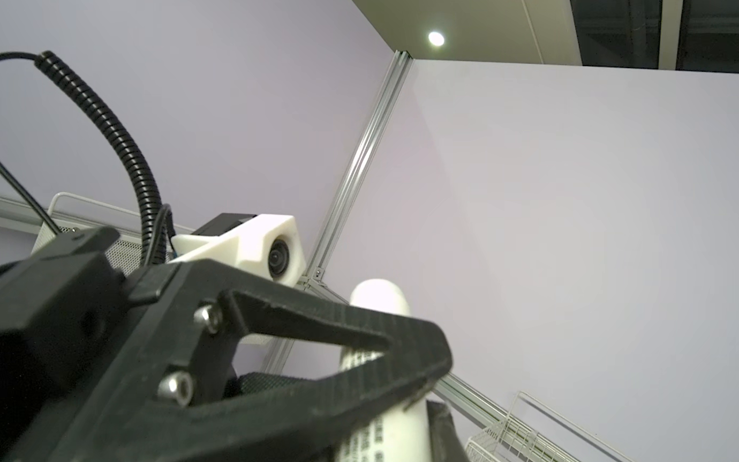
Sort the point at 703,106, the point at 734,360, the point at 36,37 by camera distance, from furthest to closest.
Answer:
the point at 703,106, the point at 36,37, the point at 734,360

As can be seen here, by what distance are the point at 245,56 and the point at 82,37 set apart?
0.716 ft

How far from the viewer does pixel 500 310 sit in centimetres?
58.5

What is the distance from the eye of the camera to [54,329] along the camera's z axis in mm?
71

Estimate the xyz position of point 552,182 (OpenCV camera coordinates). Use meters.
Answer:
(0.302, -0.074, 0.584)

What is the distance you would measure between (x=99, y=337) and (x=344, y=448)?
0.193ft

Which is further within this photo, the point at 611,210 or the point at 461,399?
the point at 461,399

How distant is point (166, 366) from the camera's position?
7.6 centimetres

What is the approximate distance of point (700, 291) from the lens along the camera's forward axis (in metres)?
0.441

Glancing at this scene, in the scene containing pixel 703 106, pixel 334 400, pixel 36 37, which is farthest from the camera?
pixel 703 106

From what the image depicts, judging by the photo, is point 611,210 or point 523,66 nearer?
point 611,210

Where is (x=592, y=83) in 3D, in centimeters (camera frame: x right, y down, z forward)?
(36.6, -22.4, 58.5)

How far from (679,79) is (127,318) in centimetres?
69.8

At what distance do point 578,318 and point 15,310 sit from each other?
0.589 metres

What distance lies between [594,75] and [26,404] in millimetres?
726

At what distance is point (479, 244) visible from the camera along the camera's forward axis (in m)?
0.636

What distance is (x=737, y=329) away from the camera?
414mm

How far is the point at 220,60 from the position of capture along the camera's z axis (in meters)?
0.591

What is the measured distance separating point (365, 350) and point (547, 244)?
0.548m

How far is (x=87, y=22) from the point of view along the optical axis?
468 millimetres

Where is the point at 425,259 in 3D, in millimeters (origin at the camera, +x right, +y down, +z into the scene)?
(110, 51, 696)

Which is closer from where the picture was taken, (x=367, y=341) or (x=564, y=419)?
(x=367, y=341)

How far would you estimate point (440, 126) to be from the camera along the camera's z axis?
751mm
